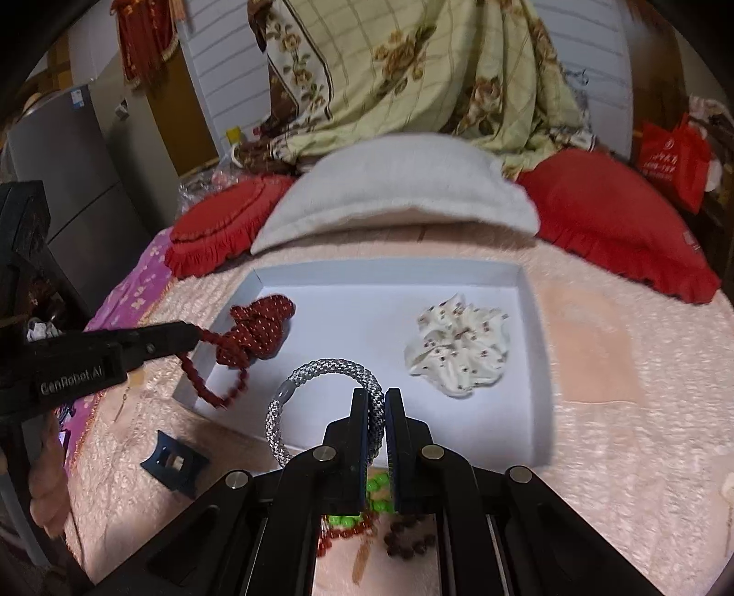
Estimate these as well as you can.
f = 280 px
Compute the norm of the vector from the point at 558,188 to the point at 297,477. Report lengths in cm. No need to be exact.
About 47 cm, straight-line.
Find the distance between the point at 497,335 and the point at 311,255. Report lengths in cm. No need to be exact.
Approximately 30 cm.
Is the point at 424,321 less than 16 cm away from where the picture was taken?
No.
